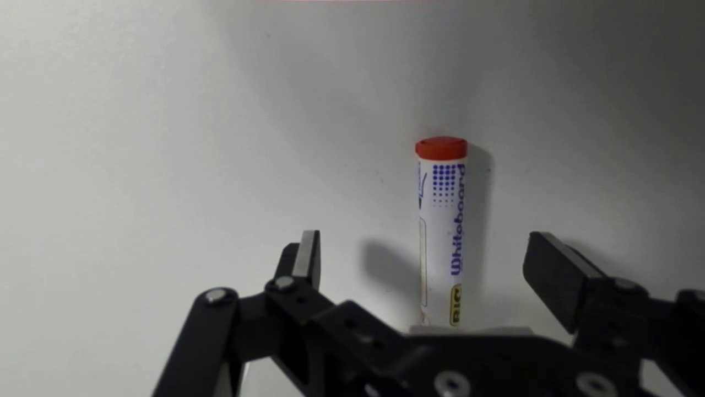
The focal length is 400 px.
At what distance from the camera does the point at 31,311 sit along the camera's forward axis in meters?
0.204

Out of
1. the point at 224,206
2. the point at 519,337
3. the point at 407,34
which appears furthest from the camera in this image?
the point at 224,206

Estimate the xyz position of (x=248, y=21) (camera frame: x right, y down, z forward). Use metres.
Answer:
(-0.042, -0.072, 0.163)

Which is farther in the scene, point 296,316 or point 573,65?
point 573,65

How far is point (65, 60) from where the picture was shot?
0.546ft

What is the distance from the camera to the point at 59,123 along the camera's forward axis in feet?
0.572

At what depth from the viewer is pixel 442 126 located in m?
0.178

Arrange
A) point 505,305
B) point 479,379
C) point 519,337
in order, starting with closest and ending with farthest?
1. point 479,379
2. point 519,337
3. point 505,305

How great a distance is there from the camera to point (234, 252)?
0.196 metres

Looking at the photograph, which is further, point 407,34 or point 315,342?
point 407,34

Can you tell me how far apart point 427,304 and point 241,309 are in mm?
114

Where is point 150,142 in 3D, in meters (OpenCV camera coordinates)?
(-0.089, -0.026, 0.178)

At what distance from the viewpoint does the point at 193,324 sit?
0.098 m

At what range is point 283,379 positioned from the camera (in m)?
0.219

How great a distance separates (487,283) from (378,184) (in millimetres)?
77

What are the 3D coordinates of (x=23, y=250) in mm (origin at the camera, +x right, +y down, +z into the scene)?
(-158, 24, 193)

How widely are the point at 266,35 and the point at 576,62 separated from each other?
0.426 ft

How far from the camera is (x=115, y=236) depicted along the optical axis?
19.2cm

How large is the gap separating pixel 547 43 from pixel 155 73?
0.536ft

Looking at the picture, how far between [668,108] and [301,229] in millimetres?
173

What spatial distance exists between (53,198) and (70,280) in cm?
4.3

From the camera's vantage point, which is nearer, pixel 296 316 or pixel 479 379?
pixel 479 379

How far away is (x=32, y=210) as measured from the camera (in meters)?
0.187
